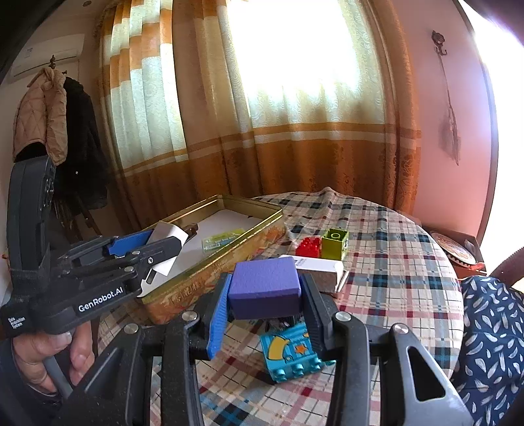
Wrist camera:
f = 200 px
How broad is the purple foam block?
About 1.5 inches, judging by the image.
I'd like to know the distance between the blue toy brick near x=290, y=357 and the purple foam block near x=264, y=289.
About 3.4 inches apart.
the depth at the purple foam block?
Depth: 4.0 inches.
